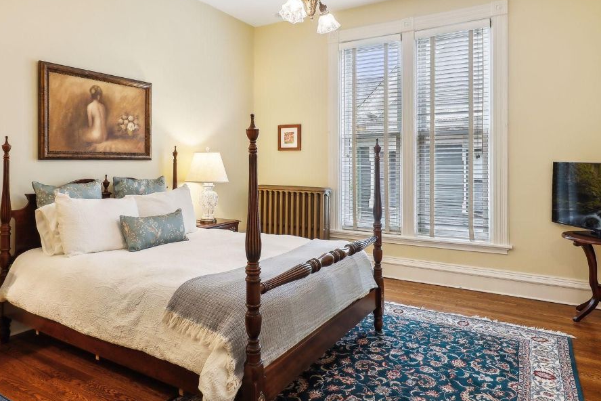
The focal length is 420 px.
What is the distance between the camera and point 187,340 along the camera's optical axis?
188 cm

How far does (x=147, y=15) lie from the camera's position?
3.81 metres

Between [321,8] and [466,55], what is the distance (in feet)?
7.45

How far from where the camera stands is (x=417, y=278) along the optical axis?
14.7 ft

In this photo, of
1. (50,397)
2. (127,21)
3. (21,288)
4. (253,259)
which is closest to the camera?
(253,259)

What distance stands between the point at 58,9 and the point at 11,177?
1338 millimetres

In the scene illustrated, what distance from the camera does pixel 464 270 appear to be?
425 cm

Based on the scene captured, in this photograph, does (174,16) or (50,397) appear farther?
(174,16)

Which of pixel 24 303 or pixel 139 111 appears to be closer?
pixel 24 303

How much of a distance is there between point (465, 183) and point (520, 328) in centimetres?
149

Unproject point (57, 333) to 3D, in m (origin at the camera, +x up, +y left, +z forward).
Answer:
(-0.81, 1.49, 2.50)

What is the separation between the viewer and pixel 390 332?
313cm

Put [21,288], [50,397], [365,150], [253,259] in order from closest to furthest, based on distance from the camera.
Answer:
[253,259] → [50,397] → [21,288] → [365,150]

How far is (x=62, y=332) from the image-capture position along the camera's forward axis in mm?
2472

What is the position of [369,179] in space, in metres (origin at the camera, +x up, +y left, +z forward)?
(0.24, -0.76, 4.70)

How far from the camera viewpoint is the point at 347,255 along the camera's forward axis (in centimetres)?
264

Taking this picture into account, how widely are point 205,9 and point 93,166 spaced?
222 cm

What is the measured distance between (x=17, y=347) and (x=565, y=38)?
16.4 ft

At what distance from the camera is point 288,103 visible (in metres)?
5.12

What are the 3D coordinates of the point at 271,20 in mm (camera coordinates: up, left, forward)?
(2227, 360, 5048)

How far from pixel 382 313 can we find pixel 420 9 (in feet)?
10.2

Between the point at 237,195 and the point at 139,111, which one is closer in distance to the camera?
the point at 139,111

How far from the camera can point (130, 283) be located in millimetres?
2188
